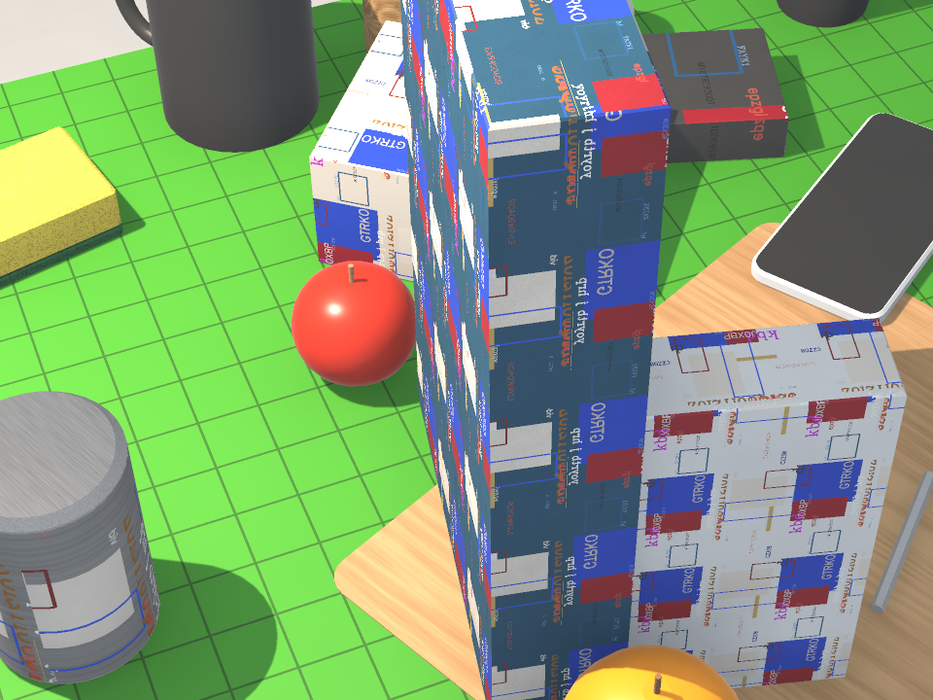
1. depth of the spot at pixel (652, 91)
583 millimeters.
2. How far do you reckon the phone at (858, 225) is from the spot at pixel (468, 67)?
456 millimeters.
3. If I'm looking through this camera, how far away is the box at (764, 495)?
724 millimeters.
4. Can you tell how far the phone at (858, 225) is from the camera?
1002 millimeters.
